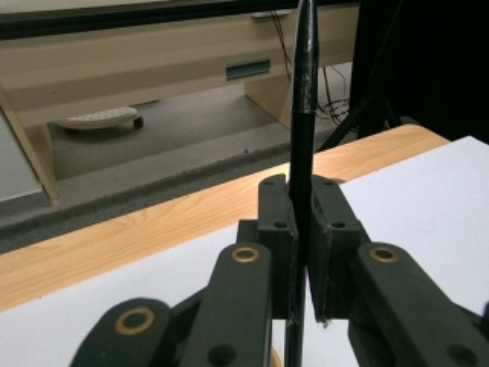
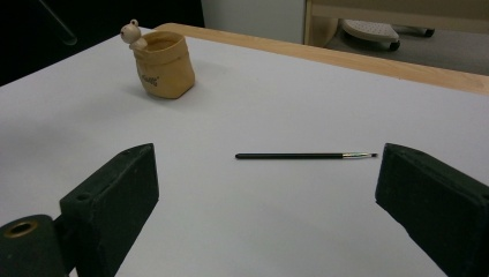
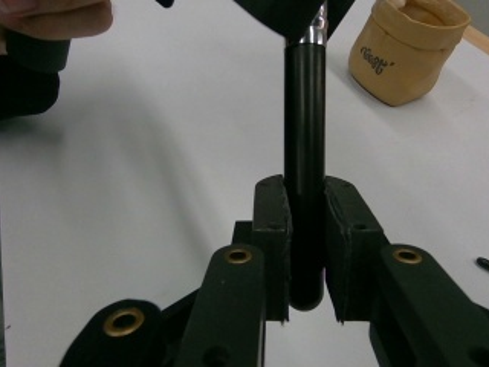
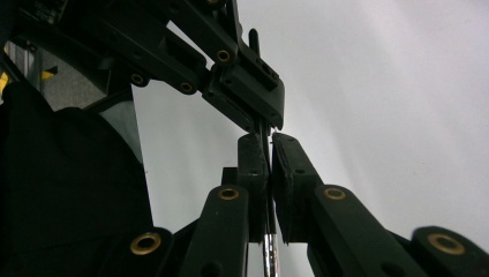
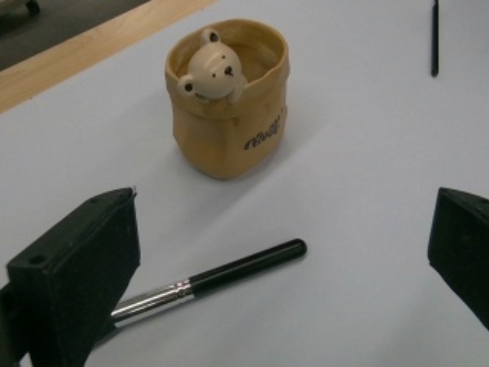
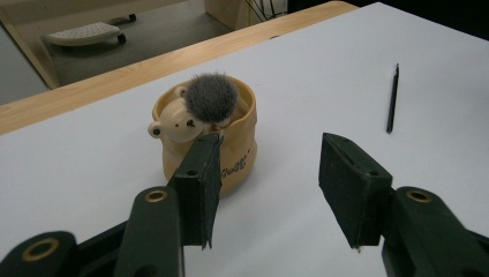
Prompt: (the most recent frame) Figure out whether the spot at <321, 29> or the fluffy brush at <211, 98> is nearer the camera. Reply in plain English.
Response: The fluffy brush at <211, 98> is closer to the camera.

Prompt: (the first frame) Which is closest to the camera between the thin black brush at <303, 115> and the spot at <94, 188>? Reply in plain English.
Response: The thin black brush at <303, 115>, I think.

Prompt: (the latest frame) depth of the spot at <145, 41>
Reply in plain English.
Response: The spot at <145, 41> sits about 1.69 m away.

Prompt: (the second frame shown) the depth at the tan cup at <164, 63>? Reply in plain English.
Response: 0.34 m or so.

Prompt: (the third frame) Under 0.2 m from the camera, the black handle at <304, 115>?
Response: Yes

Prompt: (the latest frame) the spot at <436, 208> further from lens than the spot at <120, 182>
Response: No

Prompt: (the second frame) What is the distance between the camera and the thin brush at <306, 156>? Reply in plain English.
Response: Depth: 0.27 m.

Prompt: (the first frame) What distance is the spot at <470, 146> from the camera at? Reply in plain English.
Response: Close to 0.48 m.

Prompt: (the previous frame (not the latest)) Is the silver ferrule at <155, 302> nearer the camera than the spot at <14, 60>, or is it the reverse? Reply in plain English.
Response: Pretty sure it's the silver ferrule at <155, 302>.

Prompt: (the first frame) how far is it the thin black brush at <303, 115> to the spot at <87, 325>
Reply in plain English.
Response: Approximately 0.28 m.

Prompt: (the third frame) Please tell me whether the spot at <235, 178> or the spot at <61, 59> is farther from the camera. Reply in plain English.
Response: I'd go with the spot at <235, 178>.

